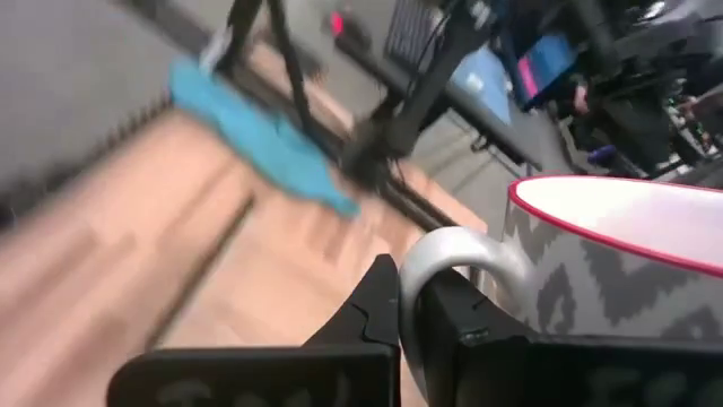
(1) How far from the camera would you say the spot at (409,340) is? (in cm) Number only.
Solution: 9.3
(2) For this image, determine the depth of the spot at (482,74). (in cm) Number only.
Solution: 120.9
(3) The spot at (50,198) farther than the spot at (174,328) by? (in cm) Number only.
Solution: 11.6
